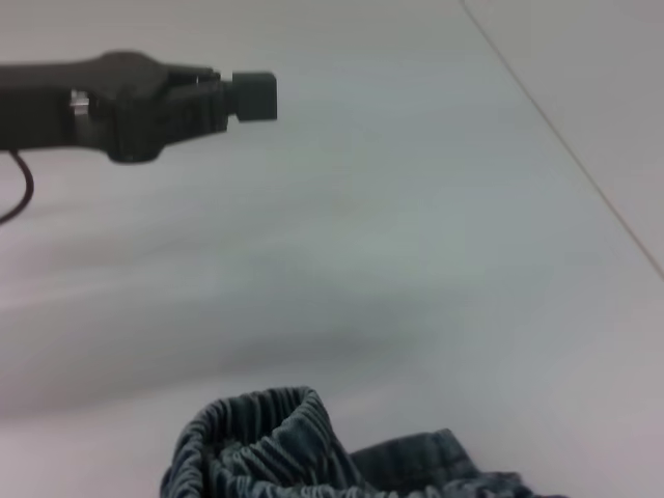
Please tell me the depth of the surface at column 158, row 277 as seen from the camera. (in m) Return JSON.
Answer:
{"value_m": 0.348}
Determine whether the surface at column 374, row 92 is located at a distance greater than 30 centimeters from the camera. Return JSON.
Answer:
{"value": true}
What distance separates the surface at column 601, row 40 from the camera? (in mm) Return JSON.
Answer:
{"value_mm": 548}
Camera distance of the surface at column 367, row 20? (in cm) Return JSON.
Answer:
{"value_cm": 51.7}
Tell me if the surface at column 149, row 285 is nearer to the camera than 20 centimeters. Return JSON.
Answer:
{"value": false}
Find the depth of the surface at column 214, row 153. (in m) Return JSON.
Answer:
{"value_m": 0.408}
